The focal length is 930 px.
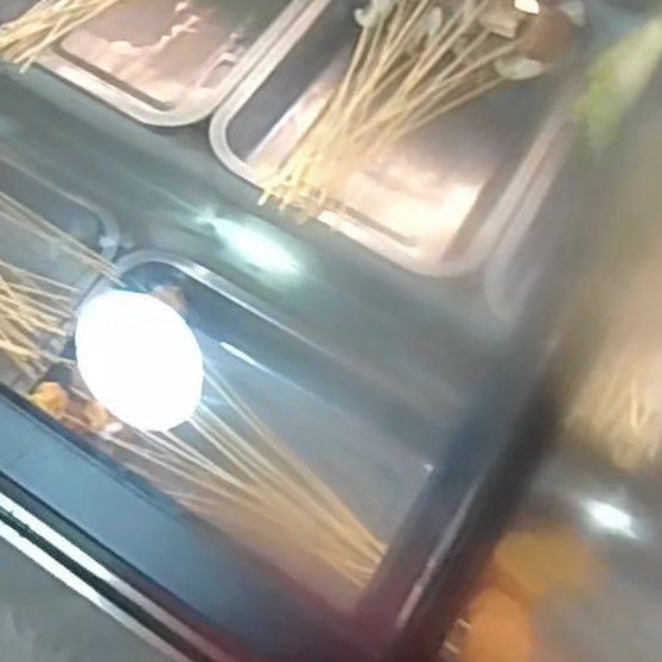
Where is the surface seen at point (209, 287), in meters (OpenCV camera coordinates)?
(-0.096, -0.034, 0.729)

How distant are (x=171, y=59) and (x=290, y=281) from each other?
0.221 m

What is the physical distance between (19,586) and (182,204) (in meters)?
0.710

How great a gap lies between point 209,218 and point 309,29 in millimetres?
203

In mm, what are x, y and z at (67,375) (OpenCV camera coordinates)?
(-188, 31, 657)

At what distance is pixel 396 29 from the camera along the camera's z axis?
0.710 m

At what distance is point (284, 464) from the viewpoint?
70.6cm

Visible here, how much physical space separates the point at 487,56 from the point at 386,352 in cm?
25.7

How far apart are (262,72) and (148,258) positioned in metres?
0.169

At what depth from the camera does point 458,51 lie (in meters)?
0.709

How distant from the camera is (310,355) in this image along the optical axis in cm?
75.4

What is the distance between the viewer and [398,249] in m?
0.648

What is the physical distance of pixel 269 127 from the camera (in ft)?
2.264

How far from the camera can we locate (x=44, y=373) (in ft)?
2.134

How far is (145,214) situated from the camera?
0.804 metres

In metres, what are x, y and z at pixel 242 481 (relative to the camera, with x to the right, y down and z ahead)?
(-0.062, 0.101, 0.654)

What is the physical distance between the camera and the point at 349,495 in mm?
721
